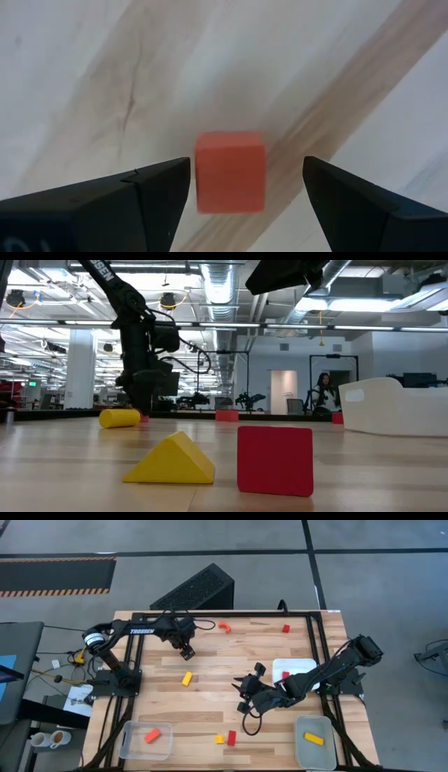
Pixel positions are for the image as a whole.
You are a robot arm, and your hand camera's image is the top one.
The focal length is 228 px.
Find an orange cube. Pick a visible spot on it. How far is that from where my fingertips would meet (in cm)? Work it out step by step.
Where the fingertips would meet: pixel (247, 167), depth ≈ 11.0 cm
Orange cube: pixel (229, 171), depth ≈ 9.6 cm
Forward = object depth − fingertip depth = 9.6 − 11.0 = -1.4 cm
Right of the fingertips ≈ -0.9 cm
Down from the fingertips ≈ -0.1 cm
Distance = √(forward² + right² + down²) = √((-1.4)² + (-0.9)² + (-0.1)²) = 1.7 cm
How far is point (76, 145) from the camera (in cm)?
13.0
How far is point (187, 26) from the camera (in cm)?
11.6
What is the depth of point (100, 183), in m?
0.06
